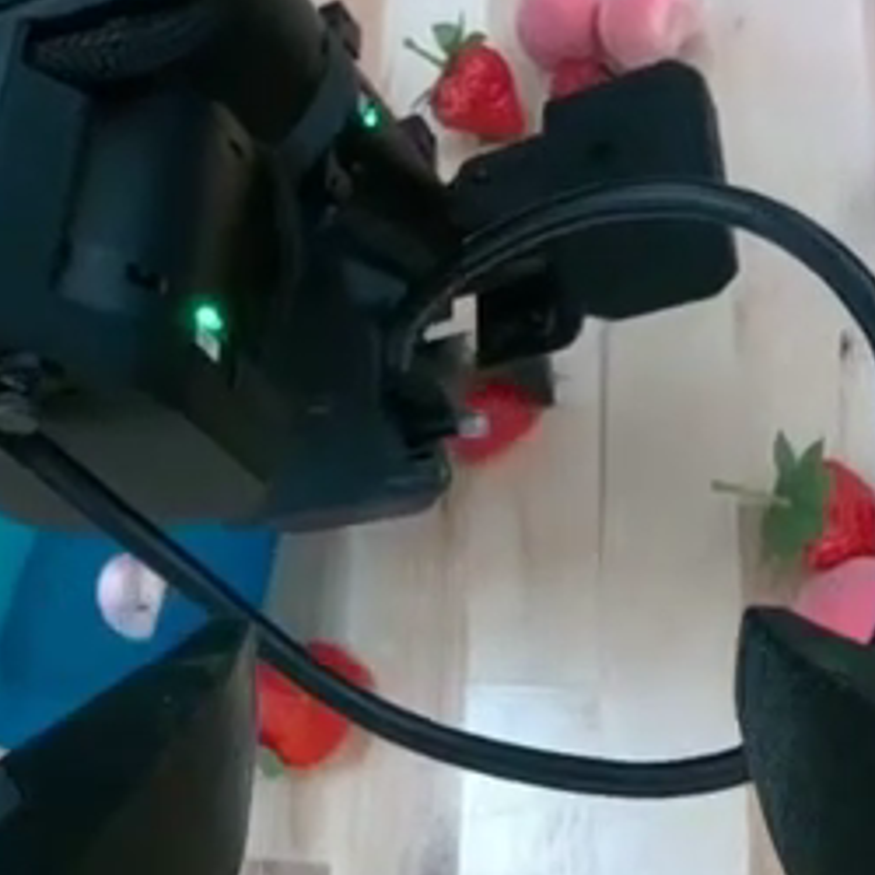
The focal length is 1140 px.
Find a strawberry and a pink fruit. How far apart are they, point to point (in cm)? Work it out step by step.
Strawberry: at (470, 99), depth ~ 40.3 cm
Pink fruit: at (558, 15), depth ~ 40.0 cm
Difference in the image plane ~ 4.2 cm
Depth difference = 40.3 - 40.0 = 0.3 cm
Total distance = sqrt(difference in the image plane**2 + depth difference**2) = sqrt(4.2**2 + 0.3**2) = 4.2 cm
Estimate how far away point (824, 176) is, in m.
0.371
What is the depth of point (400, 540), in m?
0.392
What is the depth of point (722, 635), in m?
0.344
